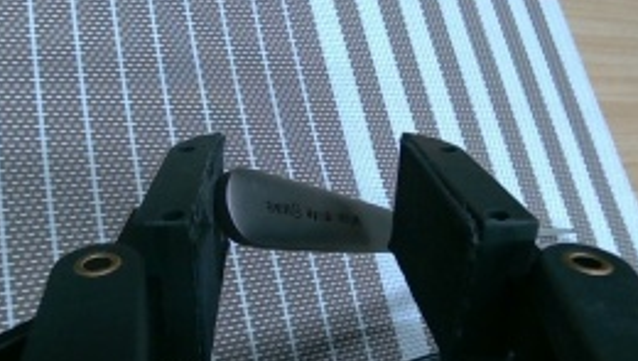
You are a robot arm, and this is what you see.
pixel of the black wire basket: No black wire basket in this image
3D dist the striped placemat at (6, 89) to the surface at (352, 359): 0.134 metres
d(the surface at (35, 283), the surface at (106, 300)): 0.088 metres
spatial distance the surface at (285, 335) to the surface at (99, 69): 0.102 metres
